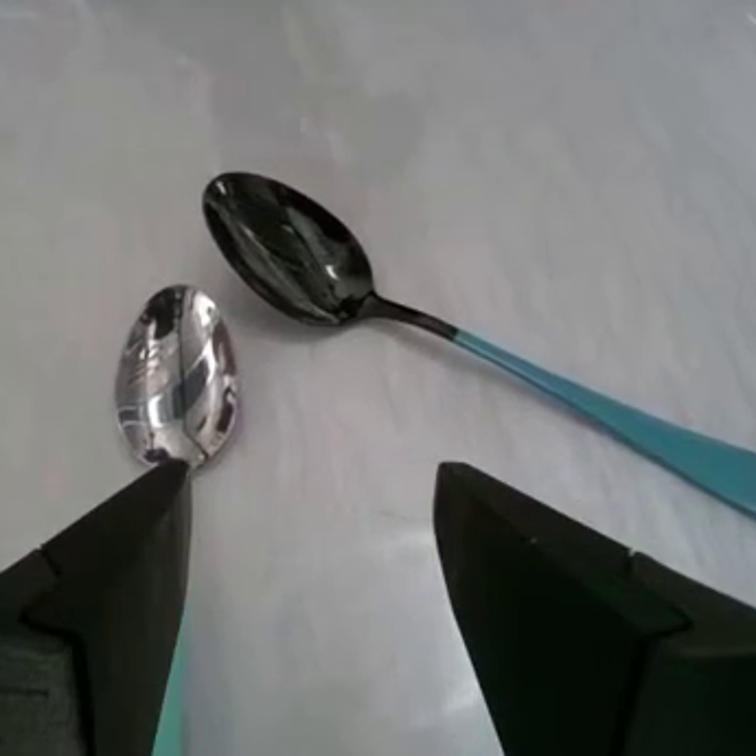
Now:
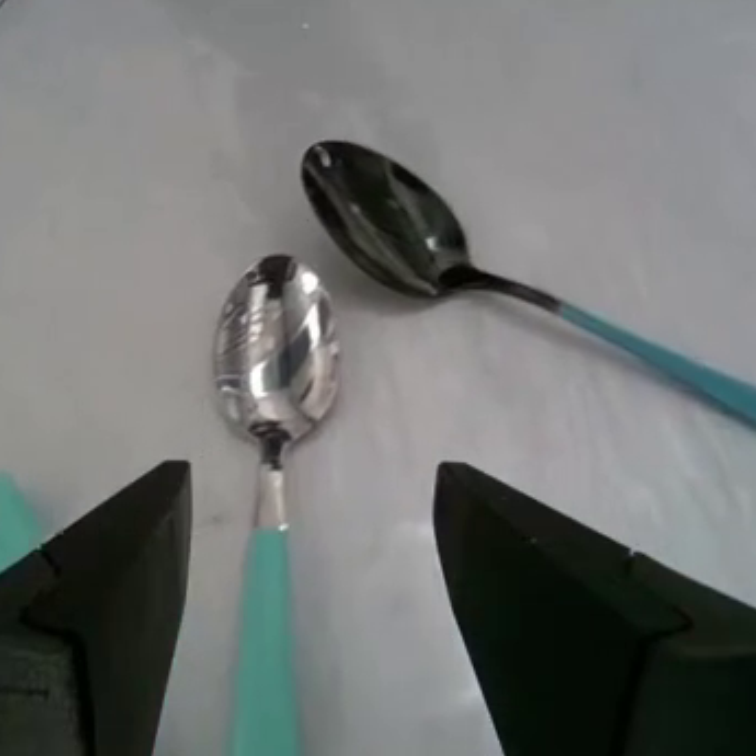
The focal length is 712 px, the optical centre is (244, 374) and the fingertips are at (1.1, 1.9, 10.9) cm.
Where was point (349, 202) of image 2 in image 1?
[247, 231]
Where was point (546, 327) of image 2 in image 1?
[447, 356]
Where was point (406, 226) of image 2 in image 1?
[305, 255]
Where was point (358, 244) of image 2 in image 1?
[257, 273]
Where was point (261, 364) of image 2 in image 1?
[157, 397]
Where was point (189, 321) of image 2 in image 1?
[99, 350]
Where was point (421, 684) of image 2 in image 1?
[318, 700]
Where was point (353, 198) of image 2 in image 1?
[251, 227]
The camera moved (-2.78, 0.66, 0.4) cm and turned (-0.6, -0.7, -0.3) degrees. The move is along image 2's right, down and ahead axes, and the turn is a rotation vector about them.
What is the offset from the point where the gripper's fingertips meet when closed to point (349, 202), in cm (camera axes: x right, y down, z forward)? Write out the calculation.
Same point in image 1: (247, 231)
Lens distortion: small
With the camera's turn undone = (247, 231) rotated by (0.6, 0.7, 0.3) degrees = (256, 223)
Shift in x = 256 - 349 = -93 px
Pixels from centre = 256 - 244 = 12 px
Depth = (focal length * move right - pixels from centre * move ahead) / shift = (712 * (-2.78) - 12 * 0.4) / (-93) = (-1979.36 - 4.8) / (-93) = -1984.16 / (-93) = 21.3 cm
Right of the camera = (x - centre x) * depth / focal length = (349 - 244) * 21.3 / 712 = 3.1 cm
Down from the camera = (y - centre y) * depth / focal length = (202 - 374) * 21.3 / 712 = -5.1 cm
Offset = (right, down, depth) - fingertips = (3.1, -5.1, 21.3) - (1.1, 1.9, 10.9) = (2.0, -7.0, 10.4) cm
Between the fingers? no
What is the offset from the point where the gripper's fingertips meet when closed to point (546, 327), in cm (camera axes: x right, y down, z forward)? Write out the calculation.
Same point in image 1: (447, 356)
Lens distortion: small
With the camera's turn undone = (447, 356) rotated by (0.6, 0.7, 0.3) degrees = (457, 350)
Shift in x = 457 - 546 = -89 px
Pixels from centre = 457 - 244 = 213 px
Depth = (focal length * move right - pixels from centre * move ahead) / shift = (712 * (-2.78) - 213 * 0.4) / (-89) = (-1979.36 - 85.2) / (-89) = -2064.56 / (-89) = 23.2 cm
Right of the camera = (x - centre x) * depth / focal length = (546 - 244) * 23.2 / 712 = 9.8 cm
Down from the camera = (y - centre y) * depth / focal length = (327 - 374) * 23.2 / 712 = -1.5 cm
Offset = (right, down, depth) - fingertips = (9.8, -1.5, 23.2) - (1.1, 1.9, 10.9) = (8.7, -3.4, 12.3) cm
Between the fingers? no
